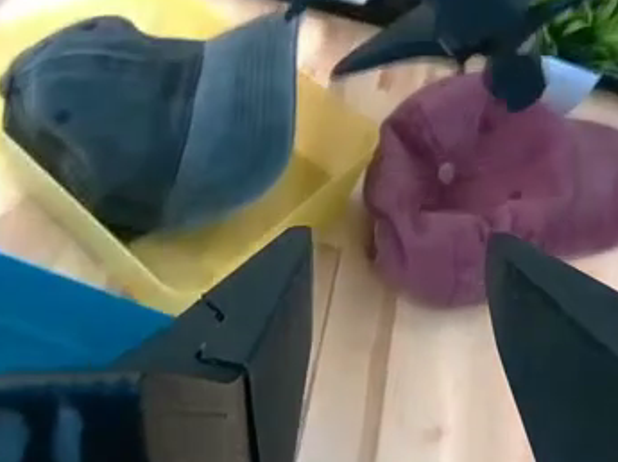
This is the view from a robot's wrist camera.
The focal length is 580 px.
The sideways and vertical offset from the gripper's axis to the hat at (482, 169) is 93 millimetres right and 116 millimetres down.
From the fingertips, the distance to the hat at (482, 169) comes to 373 millimetres.
